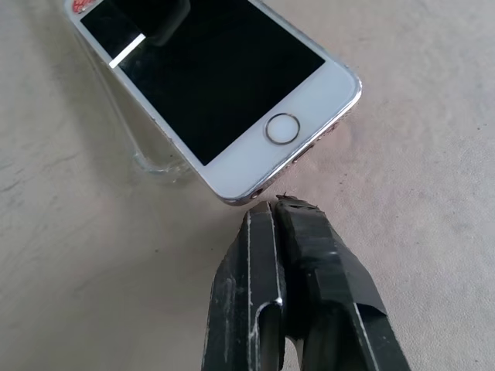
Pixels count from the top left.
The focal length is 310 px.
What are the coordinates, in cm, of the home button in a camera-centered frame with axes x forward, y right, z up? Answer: (9.2, 1.2, 1.7)
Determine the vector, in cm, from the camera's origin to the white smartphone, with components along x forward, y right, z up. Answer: (9.8, 0.0, 3.0)
